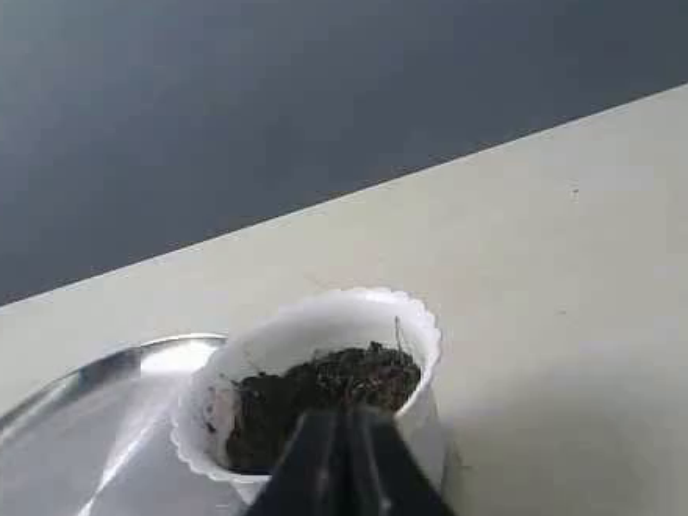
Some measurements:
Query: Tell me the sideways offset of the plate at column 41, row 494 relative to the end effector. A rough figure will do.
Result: Left: 7 inches
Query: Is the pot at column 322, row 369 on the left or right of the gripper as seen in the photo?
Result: Left
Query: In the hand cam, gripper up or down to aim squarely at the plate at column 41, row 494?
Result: Down
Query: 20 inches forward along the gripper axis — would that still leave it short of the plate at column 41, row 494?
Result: Nope
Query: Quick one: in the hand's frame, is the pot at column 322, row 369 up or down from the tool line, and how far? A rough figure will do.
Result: Down: 5 inches
